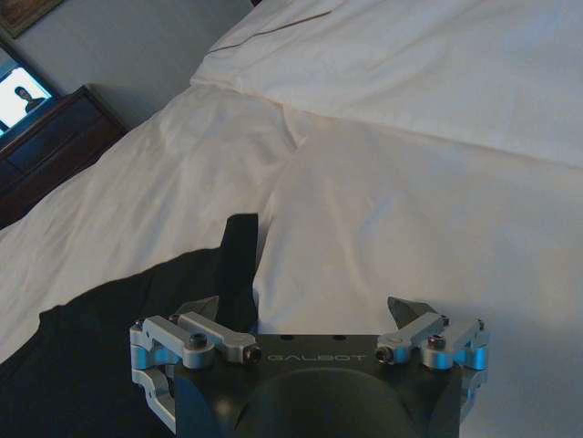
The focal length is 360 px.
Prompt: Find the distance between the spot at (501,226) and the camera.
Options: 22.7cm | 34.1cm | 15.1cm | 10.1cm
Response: 22.7cm

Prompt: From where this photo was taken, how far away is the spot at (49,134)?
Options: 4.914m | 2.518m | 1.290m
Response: 2.518m

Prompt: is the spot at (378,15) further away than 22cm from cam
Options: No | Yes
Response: Yes

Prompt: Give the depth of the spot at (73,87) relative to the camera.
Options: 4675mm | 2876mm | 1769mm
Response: 2876mm

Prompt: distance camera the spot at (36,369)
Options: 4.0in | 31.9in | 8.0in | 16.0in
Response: 16.0in

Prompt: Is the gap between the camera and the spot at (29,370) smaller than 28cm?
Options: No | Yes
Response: No

